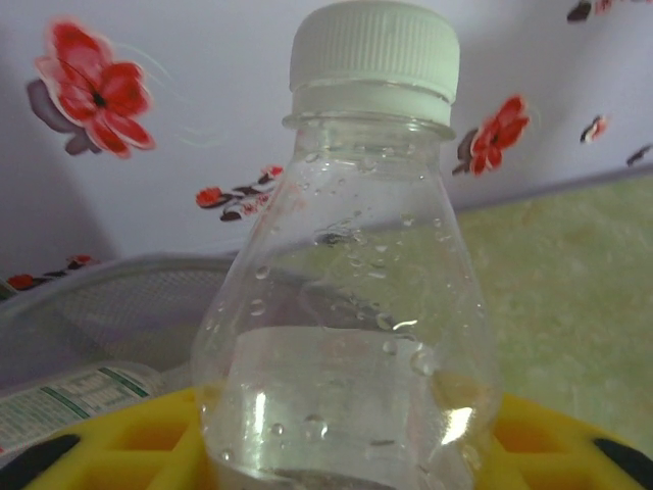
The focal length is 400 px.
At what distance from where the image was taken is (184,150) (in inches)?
14.80

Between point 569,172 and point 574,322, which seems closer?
point 574,322

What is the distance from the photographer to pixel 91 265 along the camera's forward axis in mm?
469

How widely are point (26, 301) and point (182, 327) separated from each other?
0.233ft

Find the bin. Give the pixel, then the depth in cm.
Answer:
(112,306), 19.8 cm

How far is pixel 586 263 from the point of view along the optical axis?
52.0 centimetres

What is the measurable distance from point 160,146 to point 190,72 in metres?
0.079

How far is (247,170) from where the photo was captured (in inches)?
16.46

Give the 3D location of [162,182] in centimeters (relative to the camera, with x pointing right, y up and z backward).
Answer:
(-16.4, 6.2, -39.9)

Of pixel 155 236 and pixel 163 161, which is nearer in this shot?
pixel 163 161

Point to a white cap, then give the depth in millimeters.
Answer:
(374, 56), 70 millimeters

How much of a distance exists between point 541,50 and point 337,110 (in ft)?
1.385

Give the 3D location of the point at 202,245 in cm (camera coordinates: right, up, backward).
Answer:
(-15.3, -0.1, -49.3)

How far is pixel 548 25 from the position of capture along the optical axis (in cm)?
37.6

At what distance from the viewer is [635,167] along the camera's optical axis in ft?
2.048

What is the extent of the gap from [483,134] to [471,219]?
5.11 inches

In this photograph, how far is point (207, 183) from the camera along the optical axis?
41.6 centimetres

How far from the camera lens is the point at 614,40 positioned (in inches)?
16.25
